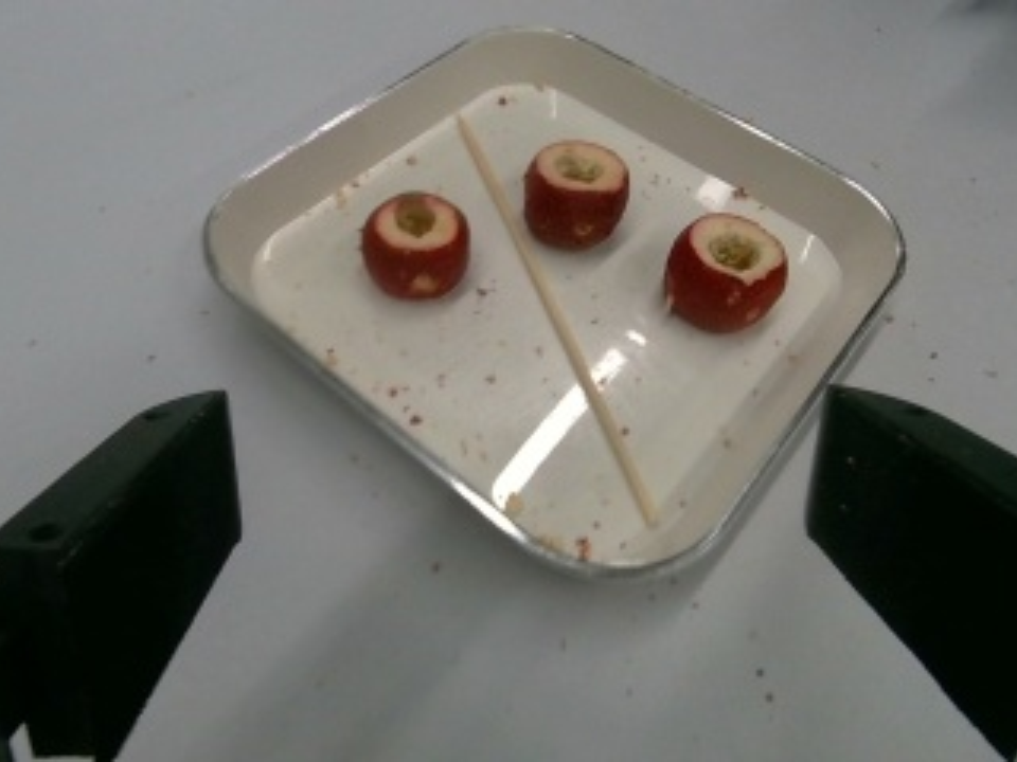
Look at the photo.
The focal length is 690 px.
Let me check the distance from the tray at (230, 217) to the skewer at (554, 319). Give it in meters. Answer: 0.092
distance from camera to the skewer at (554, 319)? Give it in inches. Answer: 7.4
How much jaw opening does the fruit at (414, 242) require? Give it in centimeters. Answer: 2.7
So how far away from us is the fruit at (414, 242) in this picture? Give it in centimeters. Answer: 17.6
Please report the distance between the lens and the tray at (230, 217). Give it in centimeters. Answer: 18.6
